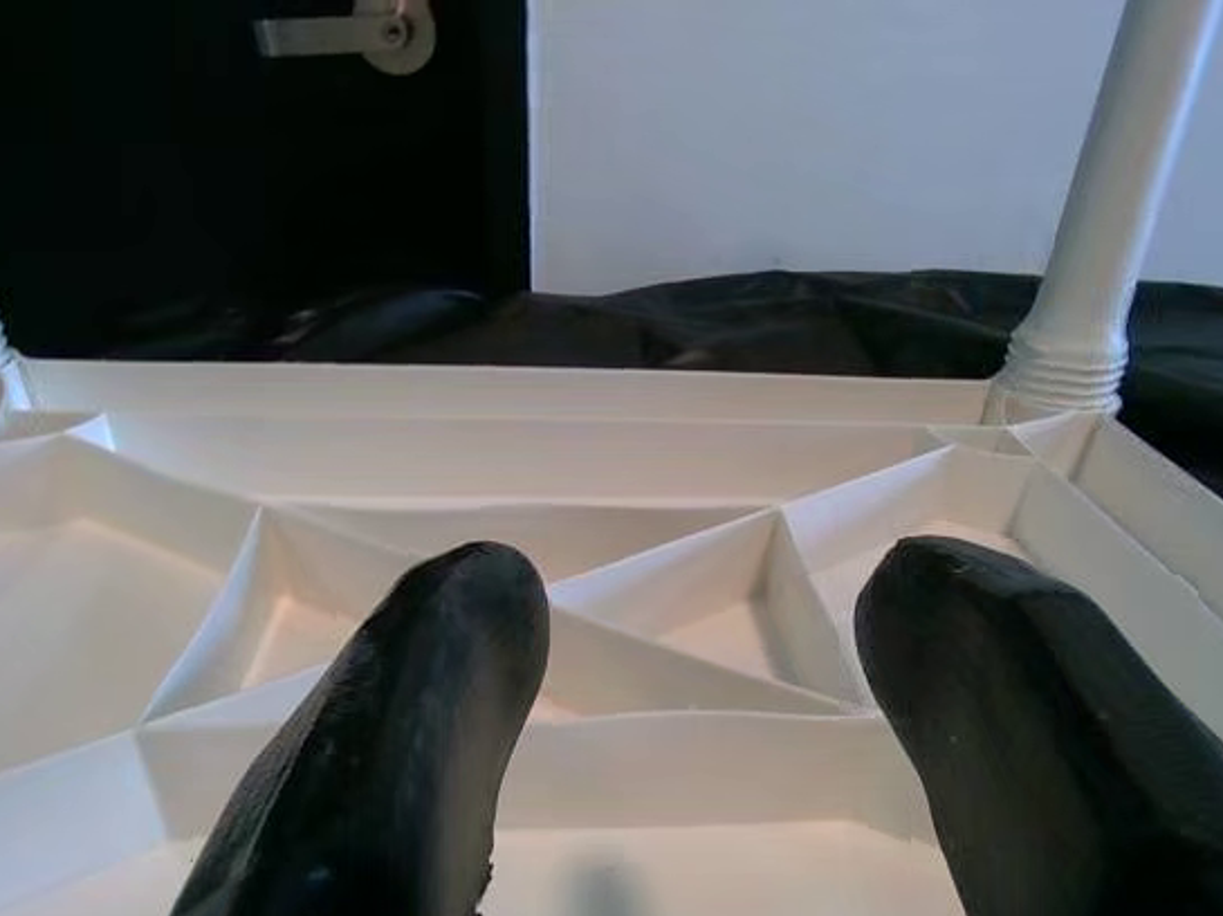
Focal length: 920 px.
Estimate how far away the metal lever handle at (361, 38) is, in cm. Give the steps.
Actual size ~ 11.5 cm
Endpoints: (256, 38), (436, 38)
Size in the image = 436 - 256 = 180 px
Distance from the camera = focal length * actual size / size in the image = 920 * 11.5 / 180 = 58.8 cm
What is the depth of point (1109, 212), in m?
0.365
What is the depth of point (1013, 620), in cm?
7.4
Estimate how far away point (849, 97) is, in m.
0.633
